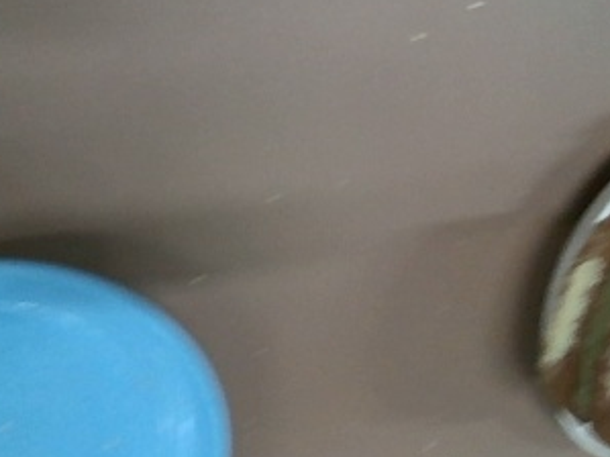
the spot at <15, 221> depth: 29 centimeters
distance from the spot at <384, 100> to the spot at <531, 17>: 8 centimeters
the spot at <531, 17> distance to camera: 35 centimeters
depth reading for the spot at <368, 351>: 38 centimeters
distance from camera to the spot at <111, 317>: 30 centimeters
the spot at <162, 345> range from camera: 32 centimeters
